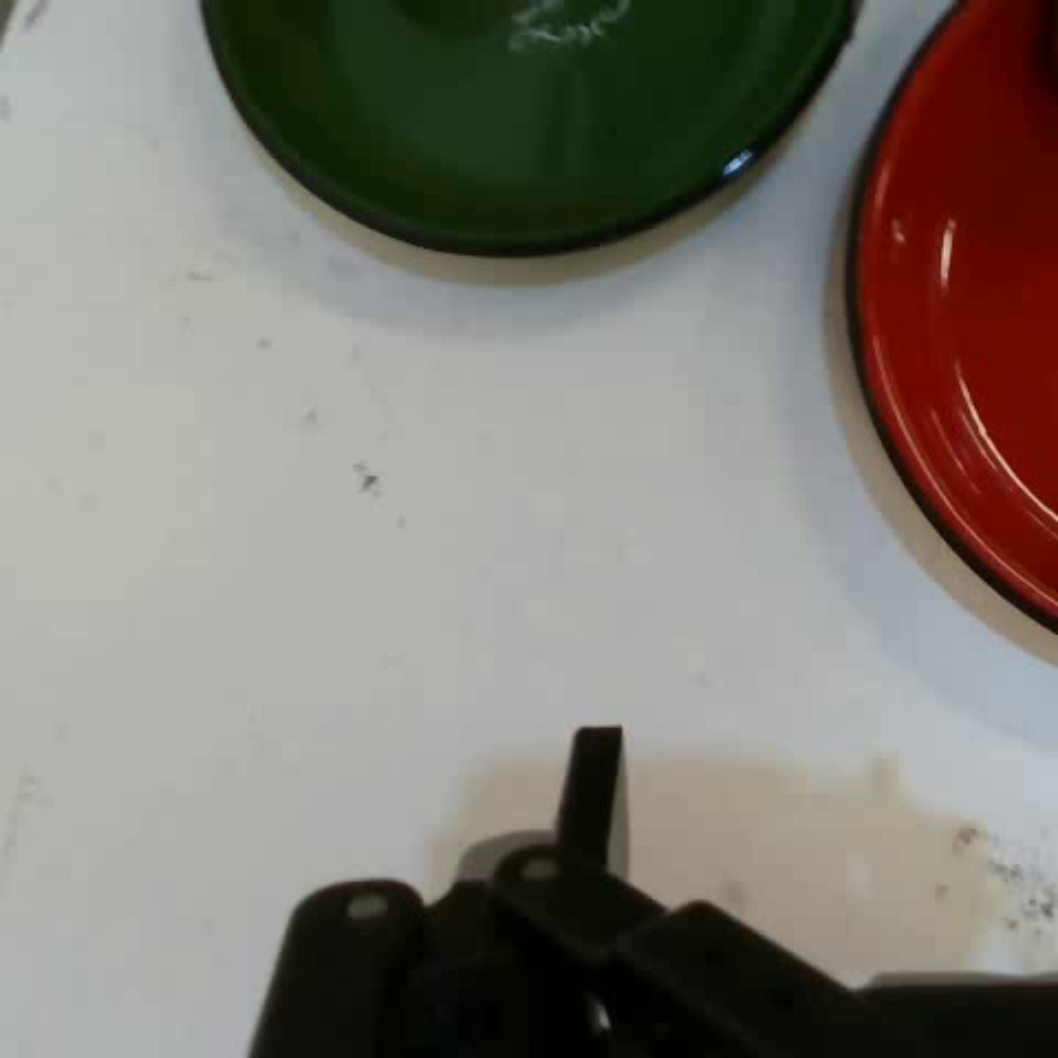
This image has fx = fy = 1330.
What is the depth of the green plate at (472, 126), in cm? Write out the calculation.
Actual size: about 16.9 cm
Edges: (252, 127), (785, 127)
Apparent size = 785 - 252 = 533 px
Depth = focal length * actual size / apparent size = 1330 * 16.9 / 533 = 42.2 cm
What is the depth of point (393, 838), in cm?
42.2
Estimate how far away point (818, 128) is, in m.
0.435
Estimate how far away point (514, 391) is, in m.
0.437
